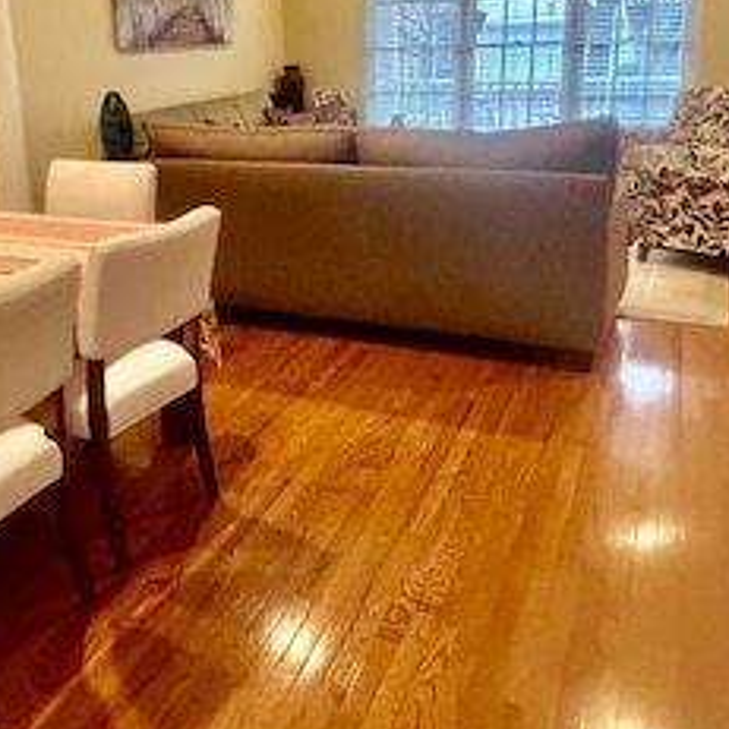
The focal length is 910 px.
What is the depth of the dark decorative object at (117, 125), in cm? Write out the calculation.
Edge pixels: (112, 90), (119, 161)
Actual size ≈ 40.1 cm
Size in pixels = √((119 − 112)² + (161 − 90)²) = 71 px
Distance from the camera = focal length × actual size / size in pixels = 910 × 40.1 / 71 = 514.0 cm
